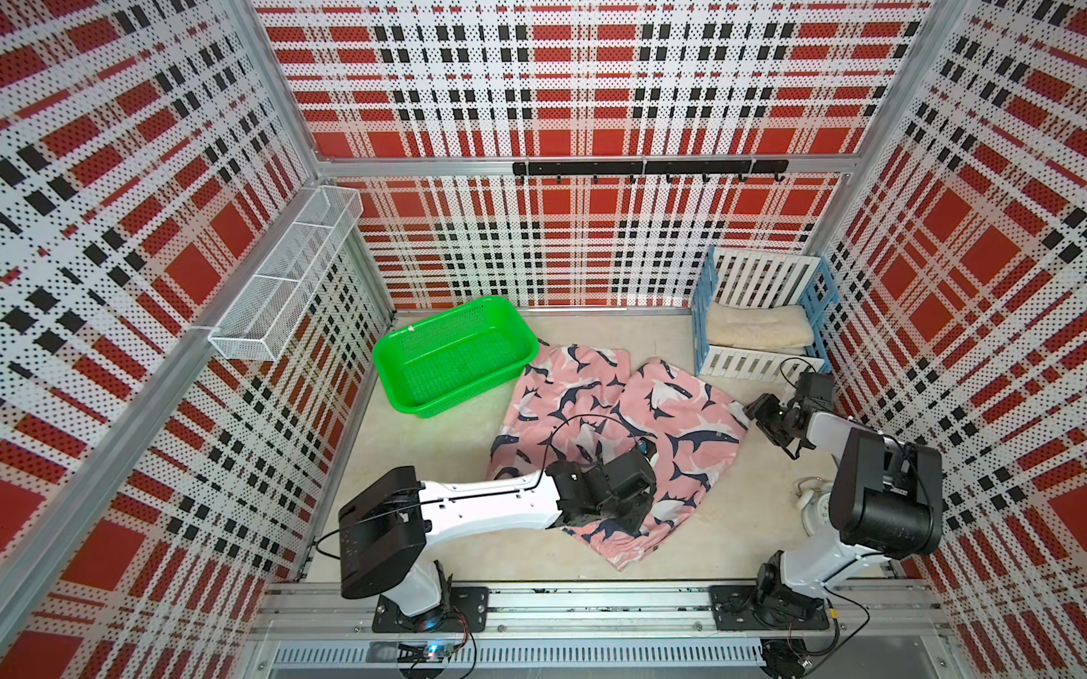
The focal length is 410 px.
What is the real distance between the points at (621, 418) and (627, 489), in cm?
39.5
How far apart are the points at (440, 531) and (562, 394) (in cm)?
63.0
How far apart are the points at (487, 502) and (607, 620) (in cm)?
43.4
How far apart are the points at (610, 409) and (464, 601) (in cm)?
48.7
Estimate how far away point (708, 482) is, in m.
0.871
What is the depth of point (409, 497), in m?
0.475
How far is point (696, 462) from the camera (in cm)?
93.1
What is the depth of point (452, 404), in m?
1.005
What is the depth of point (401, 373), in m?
1.096
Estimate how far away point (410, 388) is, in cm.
107.1
